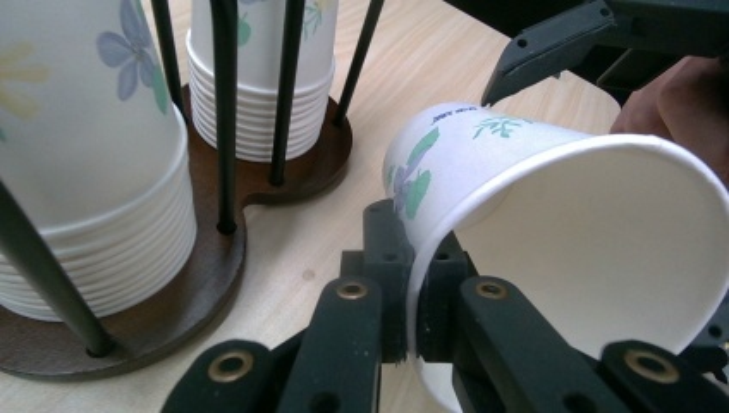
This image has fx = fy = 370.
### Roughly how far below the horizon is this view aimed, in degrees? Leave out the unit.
50

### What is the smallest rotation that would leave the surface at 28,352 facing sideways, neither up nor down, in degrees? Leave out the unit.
86

